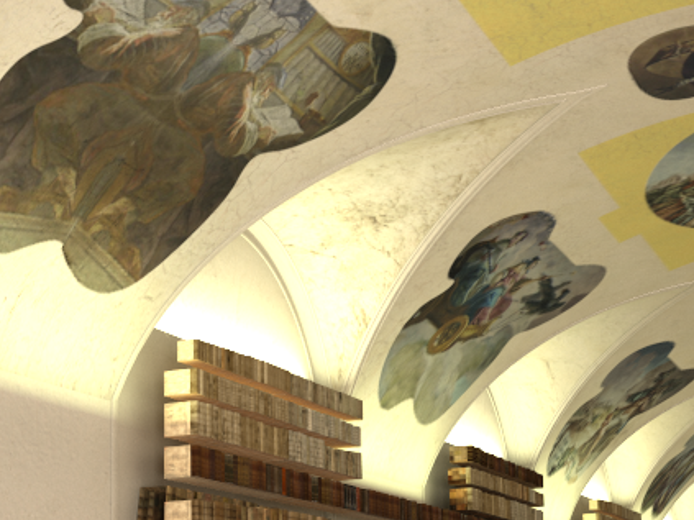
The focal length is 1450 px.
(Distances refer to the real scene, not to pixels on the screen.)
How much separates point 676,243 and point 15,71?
11.4m

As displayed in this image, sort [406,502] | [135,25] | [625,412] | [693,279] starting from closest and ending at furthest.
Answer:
[135,25] < [406,502] < [693,279] < [625,412]

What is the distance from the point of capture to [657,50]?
1386 cm

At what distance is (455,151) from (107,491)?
5124 millimetres

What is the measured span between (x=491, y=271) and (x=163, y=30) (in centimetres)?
765

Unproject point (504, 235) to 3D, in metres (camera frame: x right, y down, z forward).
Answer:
(1.85, -0.29, 17.07)

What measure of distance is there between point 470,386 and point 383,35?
8.54 meters

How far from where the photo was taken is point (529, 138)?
49.6 feet

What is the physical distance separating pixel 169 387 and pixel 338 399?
322 cm

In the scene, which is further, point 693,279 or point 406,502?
point 693,279

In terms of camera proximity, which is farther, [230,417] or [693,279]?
[693,279]

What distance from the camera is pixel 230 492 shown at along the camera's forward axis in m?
14.9

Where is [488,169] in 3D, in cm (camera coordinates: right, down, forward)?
(149, -94, 1545)

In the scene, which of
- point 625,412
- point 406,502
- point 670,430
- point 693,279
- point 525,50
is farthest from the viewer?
point 670,430

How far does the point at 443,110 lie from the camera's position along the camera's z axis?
548 inches

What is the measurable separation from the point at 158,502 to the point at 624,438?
15.7 metres

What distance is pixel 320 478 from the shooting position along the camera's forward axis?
15464 mm

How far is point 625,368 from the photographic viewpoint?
79.0 ft

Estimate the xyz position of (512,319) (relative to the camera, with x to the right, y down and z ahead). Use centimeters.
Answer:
(222, 78, 1939)

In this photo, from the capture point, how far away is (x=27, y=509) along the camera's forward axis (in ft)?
37.9

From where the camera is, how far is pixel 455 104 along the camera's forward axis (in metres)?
13.9

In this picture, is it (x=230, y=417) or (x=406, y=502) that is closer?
(x=230, y=417)

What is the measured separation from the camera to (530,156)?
1551 centimetres
